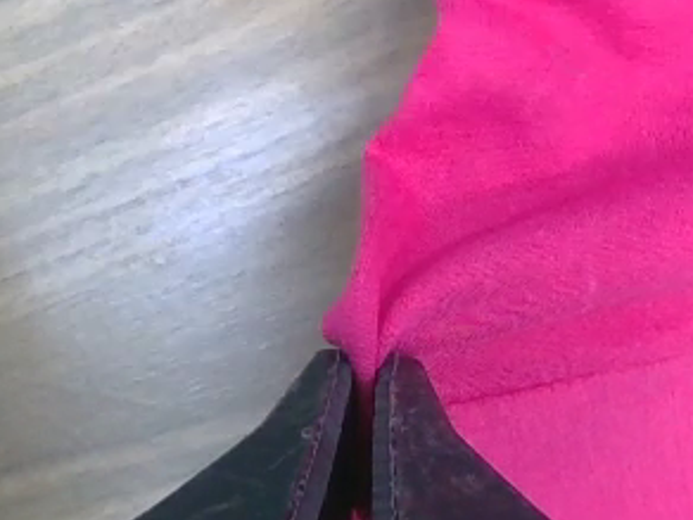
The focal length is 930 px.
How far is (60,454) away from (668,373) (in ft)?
0.42

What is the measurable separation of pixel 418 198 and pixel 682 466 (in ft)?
0.27

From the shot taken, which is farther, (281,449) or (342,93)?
(342,93)

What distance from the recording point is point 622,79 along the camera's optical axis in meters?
0.18

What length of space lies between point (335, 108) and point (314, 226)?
0.02m

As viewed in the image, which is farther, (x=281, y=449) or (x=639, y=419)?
(x=639, y=419)

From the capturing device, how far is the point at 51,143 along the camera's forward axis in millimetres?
185

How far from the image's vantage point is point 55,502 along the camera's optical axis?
0.650 feet

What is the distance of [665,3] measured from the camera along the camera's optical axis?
17.4 cm

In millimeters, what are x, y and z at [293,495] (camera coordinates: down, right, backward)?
(22, -5, -89)

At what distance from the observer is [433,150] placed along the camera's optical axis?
176mm

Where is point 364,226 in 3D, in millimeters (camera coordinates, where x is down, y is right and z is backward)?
(-6, 4, -172)

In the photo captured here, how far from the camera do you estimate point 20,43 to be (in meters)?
0.18

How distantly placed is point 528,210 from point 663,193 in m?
0.03

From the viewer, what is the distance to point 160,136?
0.604 ft

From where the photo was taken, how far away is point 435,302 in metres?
0.17

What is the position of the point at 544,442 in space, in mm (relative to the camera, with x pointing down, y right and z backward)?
(38, 41, -191)

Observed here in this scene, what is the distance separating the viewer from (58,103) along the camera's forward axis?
0.18m

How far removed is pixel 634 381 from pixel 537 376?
0.02 metres

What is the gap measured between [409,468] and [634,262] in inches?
3.82

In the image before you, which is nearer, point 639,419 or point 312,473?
point 312,473
